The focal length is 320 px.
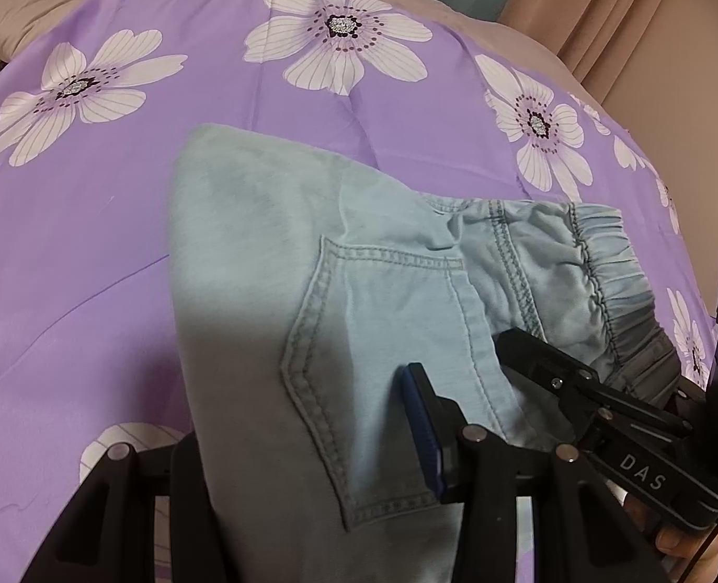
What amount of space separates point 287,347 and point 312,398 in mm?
16

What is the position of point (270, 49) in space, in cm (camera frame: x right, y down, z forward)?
(-9.7, -27.4, 27.5)

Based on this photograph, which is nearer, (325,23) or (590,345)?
(590,345)

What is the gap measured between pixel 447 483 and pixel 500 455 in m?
0.01

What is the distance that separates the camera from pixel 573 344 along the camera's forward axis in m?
0.13

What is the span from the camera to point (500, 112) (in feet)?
1.05

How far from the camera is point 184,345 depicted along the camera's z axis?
7.4 cm

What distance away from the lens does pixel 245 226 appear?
10.0cm

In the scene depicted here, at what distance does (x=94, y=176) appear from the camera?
0.15m

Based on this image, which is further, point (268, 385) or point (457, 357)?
point (457, 357)

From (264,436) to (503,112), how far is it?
1.363 feet

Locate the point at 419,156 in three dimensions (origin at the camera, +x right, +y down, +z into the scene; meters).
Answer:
(0.051, -0.111, 0.245)

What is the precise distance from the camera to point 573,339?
0.13 m

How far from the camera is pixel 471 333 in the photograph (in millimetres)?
142

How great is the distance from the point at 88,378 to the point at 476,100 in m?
0.42

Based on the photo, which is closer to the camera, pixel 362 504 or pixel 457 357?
pixel 362 504

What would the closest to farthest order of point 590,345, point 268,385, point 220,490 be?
point 220,490, point 268,385, point 590,345

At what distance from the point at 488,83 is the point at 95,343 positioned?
0.47 metres

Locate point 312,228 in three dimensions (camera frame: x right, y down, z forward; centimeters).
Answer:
(-1.6, -2.3, 11.3)

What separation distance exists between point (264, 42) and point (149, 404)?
0.38m

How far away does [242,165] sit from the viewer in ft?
0.37

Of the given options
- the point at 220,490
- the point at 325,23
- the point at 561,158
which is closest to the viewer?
the point at 220,490

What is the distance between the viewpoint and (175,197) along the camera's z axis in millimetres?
98
